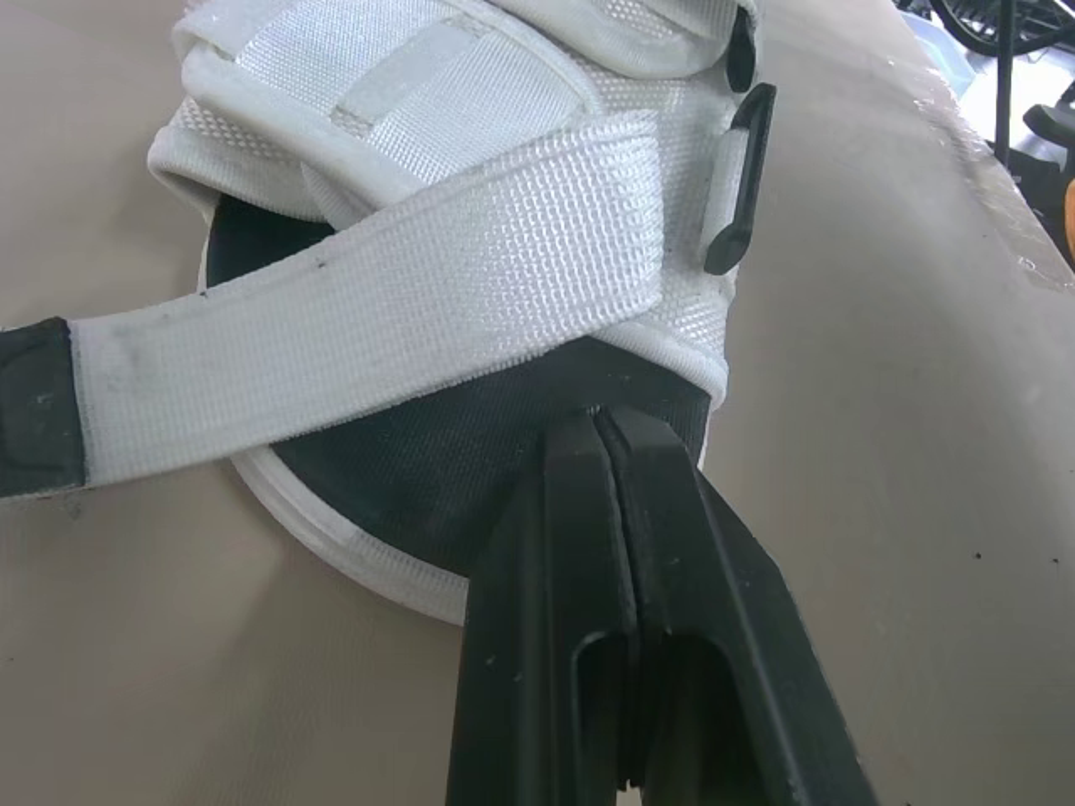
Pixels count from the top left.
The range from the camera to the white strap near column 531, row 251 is 8.5 cm.
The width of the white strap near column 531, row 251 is 2.4 cm.
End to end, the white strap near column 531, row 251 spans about 8.5 cm.
